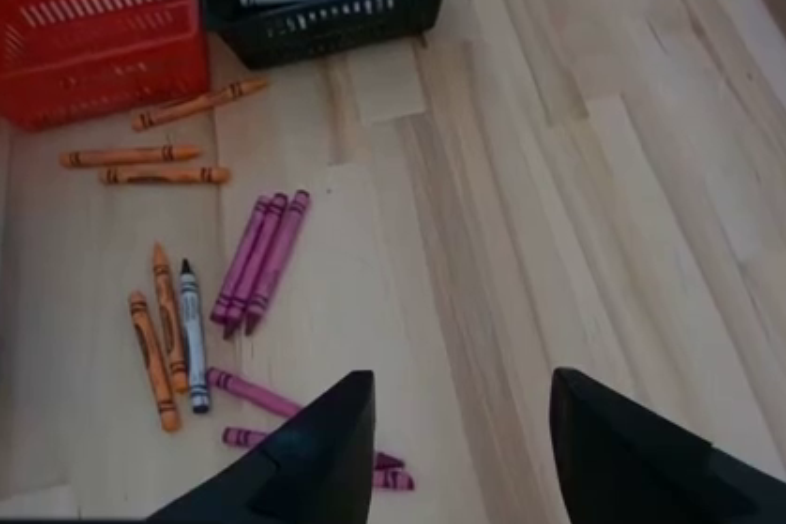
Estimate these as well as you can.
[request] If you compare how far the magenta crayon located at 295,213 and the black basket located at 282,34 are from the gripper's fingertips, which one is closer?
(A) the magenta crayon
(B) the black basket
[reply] A
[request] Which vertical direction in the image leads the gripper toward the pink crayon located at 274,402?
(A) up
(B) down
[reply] B
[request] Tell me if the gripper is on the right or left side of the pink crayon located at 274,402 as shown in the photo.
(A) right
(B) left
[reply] A
